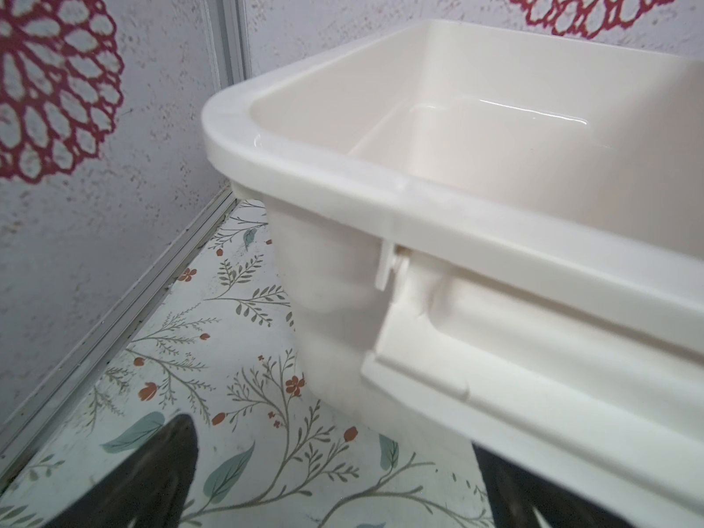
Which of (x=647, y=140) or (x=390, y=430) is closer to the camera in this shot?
(x=390, y=430)

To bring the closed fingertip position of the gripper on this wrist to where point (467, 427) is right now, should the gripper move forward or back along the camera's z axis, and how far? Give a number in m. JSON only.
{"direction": "back", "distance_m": 0.029}

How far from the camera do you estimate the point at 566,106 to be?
280 millimetres

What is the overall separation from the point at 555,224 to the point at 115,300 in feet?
1.179

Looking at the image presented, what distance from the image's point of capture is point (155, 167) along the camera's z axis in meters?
0.310

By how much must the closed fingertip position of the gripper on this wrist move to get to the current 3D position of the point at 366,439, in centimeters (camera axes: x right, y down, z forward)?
(1.3, 5.3, 9.3)

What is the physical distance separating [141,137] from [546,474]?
0.371 meters

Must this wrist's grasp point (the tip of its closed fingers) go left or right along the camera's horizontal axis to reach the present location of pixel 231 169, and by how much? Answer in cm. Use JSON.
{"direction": "left", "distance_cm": 2.9}

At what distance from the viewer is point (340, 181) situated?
70mm

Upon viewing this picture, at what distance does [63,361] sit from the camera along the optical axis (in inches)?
9.57

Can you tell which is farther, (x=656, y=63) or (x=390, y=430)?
(x=656, y=63)

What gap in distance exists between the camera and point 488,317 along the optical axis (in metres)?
0.065

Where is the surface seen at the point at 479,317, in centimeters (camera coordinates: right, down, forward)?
(2.8, 1.1, 6.5)

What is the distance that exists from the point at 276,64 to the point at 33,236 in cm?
32.3

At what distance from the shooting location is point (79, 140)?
0.228 meters

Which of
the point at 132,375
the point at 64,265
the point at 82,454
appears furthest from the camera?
the point at 64,265

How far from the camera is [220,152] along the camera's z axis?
0.080 metres

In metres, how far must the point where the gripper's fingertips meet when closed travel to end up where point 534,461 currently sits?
0.053

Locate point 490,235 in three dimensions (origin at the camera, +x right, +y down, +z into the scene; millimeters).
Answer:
(27, -5, 60)

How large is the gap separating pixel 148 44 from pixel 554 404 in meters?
0.390

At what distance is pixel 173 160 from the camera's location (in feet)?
1.094

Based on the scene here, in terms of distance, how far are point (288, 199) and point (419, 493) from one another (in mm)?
177

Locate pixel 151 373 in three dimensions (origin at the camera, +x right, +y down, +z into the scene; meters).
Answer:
(-0.140, 0.071, 0.202)

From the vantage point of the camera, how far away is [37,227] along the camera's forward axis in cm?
21.0

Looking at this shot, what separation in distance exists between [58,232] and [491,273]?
1.013 ft

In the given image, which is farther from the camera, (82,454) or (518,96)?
(518,96)

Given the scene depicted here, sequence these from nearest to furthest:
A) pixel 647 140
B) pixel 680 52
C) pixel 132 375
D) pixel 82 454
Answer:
pixel 82 454 < pixel 132 375 < pixel 647 140 < pixel 680 52
